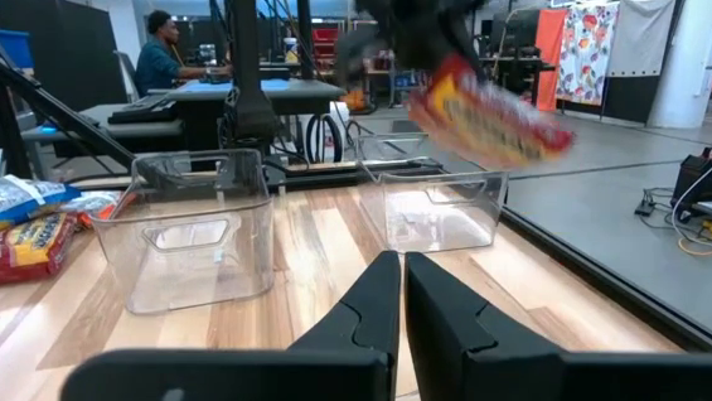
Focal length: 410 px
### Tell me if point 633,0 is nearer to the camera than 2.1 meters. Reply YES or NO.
NO

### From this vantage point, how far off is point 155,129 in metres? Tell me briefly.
Close to 1.046 meters.

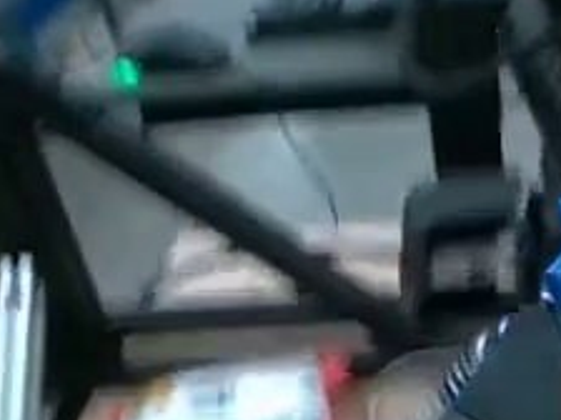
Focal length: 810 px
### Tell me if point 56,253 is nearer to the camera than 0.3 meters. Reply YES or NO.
NO

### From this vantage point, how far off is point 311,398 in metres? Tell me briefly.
Close to 0.465 meters.

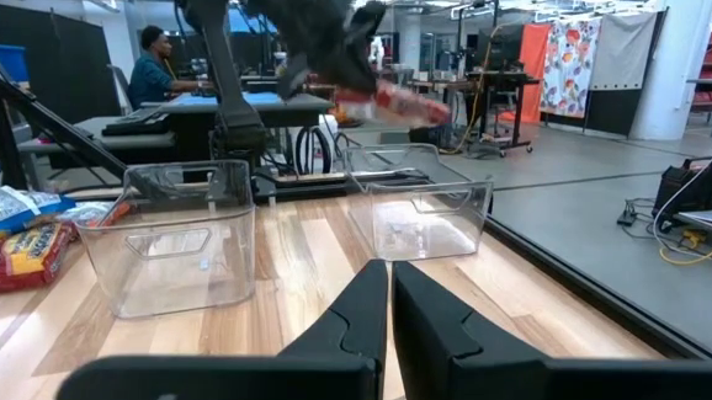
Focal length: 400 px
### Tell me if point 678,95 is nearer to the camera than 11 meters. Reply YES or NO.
YES

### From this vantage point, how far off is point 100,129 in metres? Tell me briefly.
Close to 1.153 meters.

